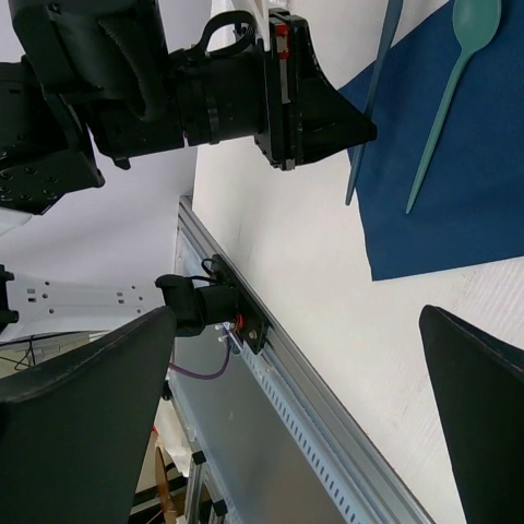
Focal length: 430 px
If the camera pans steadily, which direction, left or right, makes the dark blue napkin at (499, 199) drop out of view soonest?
left
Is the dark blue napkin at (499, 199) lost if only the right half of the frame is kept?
no
